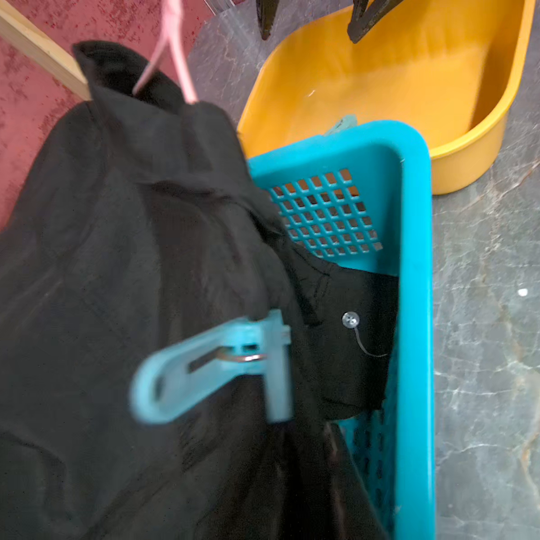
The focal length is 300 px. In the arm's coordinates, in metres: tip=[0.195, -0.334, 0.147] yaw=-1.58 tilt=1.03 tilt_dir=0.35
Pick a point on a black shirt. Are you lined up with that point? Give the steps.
Black shirt: pixel (88, 281)
Going straight down, the gripper lands at: (412, 433)
Gap right in the image ≈ -0.107 m
Gap up in the image ≈ 0.064 m
Image right, in the arm's axes = (cos(yaw), sin(yaw)) = (cos(-1.58), sin(-1.58)) = (-0.009, -1.000)
Image up, in the arm's axes = (-sin(yaw), cos(yaw)) = (1.000, -0.009)
Move = gap right × image right + gap up × image up = -0.107 × (-0.009, -1.000) + 0.064 × (1.000, -0.009) = (0.065, 0.106) m
Goal = tip + move = (0.195, -0.334) + (0.065, 0.106) = (0.260, -0.228) m
Length of the move = √(0.065² + 0.106²) = 0.124 m
Lined up (within 0.02 m)? 0.124 ≥ 0.02, so no
